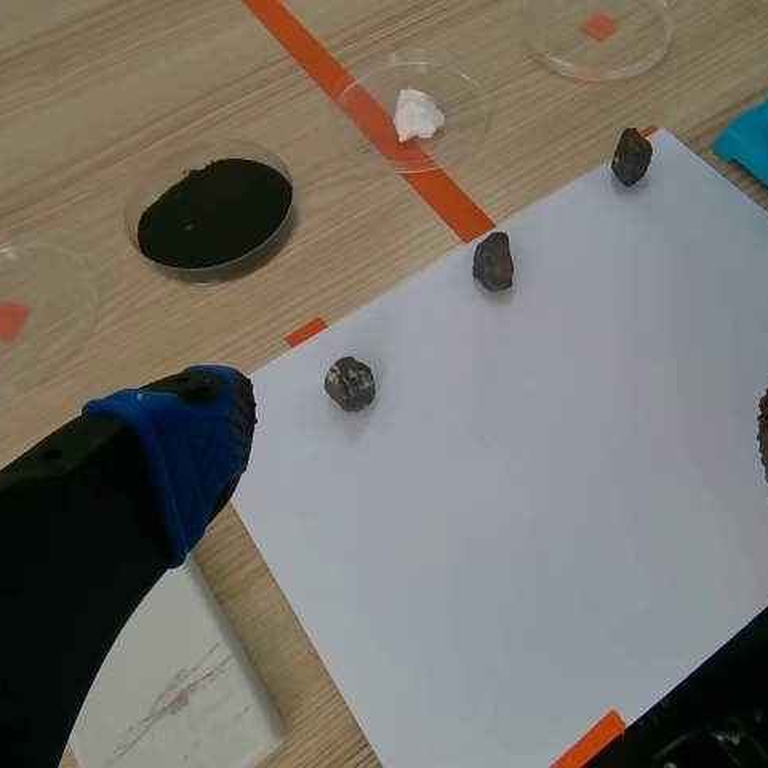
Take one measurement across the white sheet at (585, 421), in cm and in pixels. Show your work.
Actual size ≈ 17.5 cm
Edge pixels: (509, 293), (720, 645)
Apparent size = sqrt((720 - 509)^2 + (645 - 293)^2) = 410 px
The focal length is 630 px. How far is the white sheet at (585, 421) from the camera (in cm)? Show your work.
Depth = focal length * actual size / apparent size = 630 * 17.5 / 410 = 26.9 cm
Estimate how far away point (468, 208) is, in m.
0.331
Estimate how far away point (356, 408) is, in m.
0.275
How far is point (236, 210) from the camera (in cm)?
33.2
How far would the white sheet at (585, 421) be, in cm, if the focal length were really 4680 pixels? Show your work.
Depth = focal length * actual size / apparent size = 4680 * 17.5 / 410 = 199.8 cm
